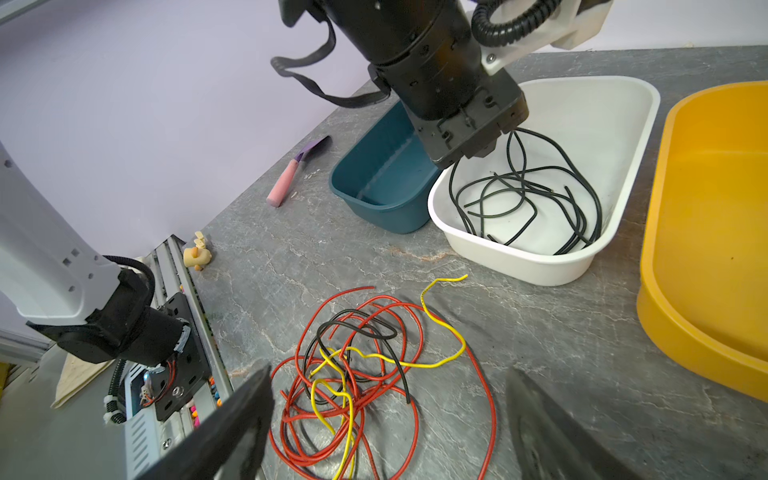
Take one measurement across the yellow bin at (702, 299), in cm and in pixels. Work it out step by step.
Actual size ≈ 22.9 cm
Edges: (702, 91), (702, 375)
Size in the image = 375 − 91 = 284 px
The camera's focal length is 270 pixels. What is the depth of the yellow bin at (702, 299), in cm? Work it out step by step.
Distance = focal length × actual size ÷ size in the image = 270 × 22.9 ÷ 284 = 21.8 cm
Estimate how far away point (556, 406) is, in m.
0.072
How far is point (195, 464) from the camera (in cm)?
6.2
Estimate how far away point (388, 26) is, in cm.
12.7
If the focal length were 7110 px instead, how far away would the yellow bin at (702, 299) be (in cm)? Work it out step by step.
Distance = focal length × actual size ÷ size in the image = 7110 × 22.9 ÷ 284 = 573.3 cm
